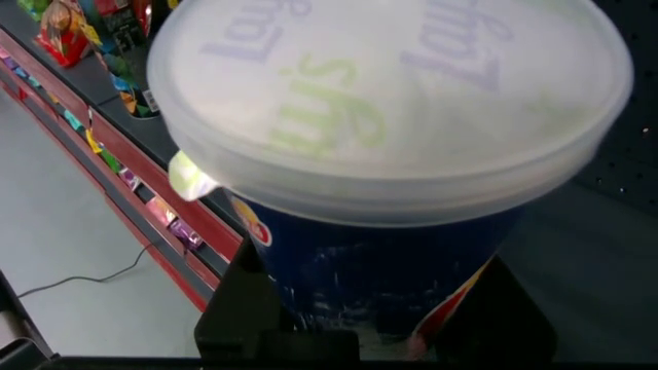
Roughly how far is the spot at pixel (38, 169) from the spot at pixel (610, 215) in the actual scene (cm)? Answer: The distance is about 214.8 cm.
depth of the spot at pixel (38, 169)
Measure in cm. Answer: The camera is 166.1 cm from the spot at pixel (38, 169).
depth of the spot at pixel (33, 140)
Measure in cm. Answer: Around 178.4 cm.
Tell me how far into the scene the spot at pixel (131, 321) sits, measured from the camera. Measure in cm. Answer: Its depth is about 119.4 cm.
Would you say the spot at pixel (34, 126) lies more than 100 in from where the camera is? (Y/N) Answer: N.
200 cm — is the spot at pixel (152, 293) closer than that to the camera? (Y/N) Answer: Y.
